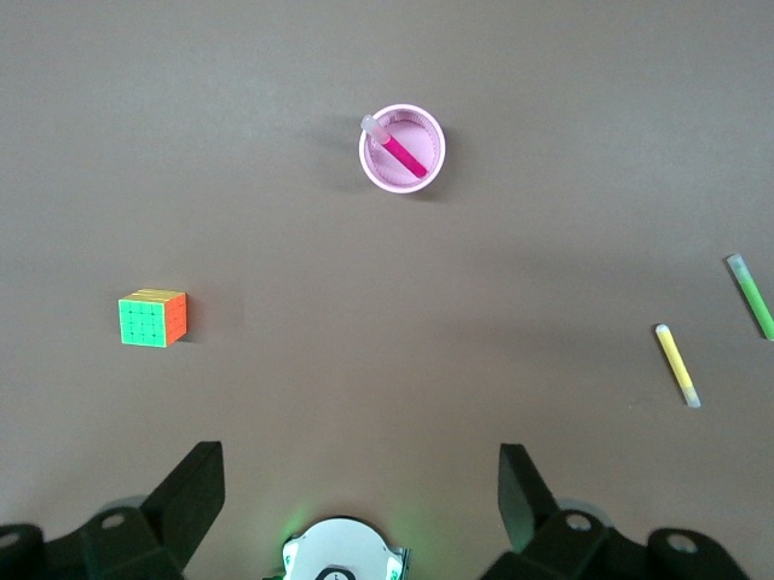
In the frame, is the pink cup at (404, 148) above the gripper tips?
yes
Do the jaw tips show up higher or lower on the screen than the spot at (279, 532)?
higher
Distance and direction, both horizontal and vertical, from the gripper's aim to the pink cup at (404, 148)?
right 0.025 m and up 0.192 m
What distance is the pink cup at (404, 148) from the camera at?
approximately 0.514 m
